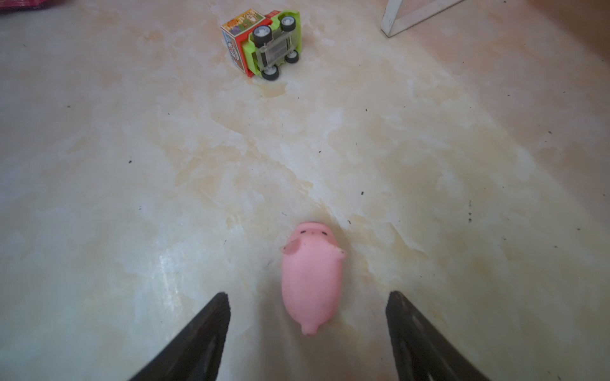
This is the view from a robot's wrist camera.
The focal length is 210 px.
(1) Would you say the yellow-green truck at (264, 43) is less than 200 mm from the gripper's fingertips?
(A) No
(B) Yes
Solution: B
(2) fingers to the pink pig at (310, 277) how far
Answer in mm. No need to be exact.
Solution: 11 mm
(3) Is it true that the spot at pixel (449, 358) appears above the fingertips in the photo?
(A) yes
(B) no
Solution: B
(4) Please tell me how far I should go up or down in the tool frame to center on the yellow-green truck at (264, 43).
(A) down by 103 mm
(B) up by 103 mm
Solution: B
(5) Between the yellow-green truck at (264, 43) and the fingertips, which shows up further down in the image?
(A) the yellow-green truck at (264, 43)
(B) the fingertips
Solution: B
